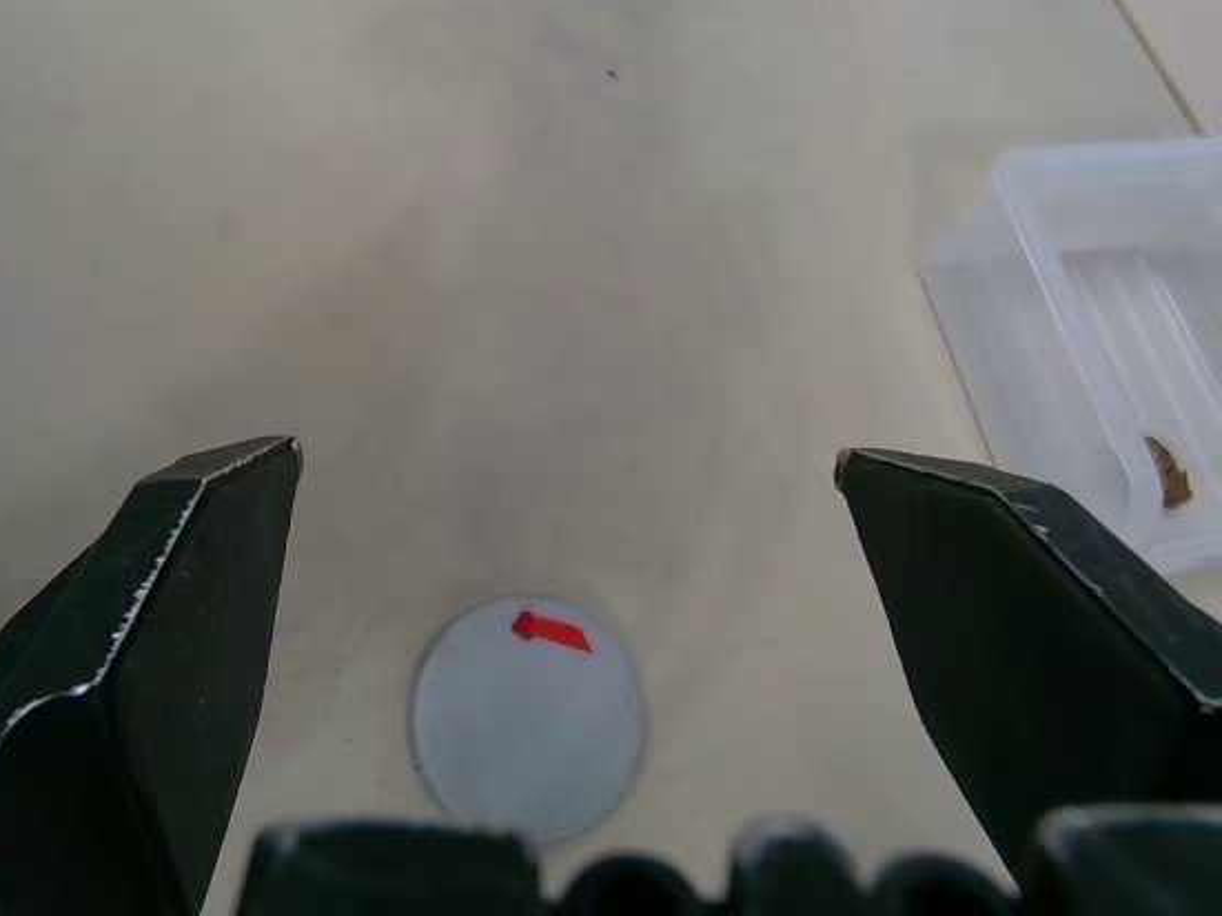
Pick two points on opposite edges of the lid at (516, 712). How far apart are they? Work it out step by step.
Physical span ≈ 5.3 cm
Edge pixels: (412, 682), (642, 750)
Span in pixels = sqrt((642 - 412)^2 + (750 - 682)^2) = 240 px
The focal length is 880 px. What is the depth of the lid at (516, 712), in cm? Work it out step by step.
Distance from the camera = focal length * physical span / span in pixels = 880 * 5.3 / 240 = 19.4 cm
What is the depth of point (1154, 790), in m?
0.060
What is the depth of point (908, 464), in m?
0.092
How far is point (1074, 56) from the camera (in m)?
0.318
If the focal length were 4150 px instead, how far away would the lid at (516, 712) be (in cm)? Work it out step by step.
Distance from the camera = focal length * physical span / span in pixels = 4150 * 5.3 / 240 = 91.6 cm
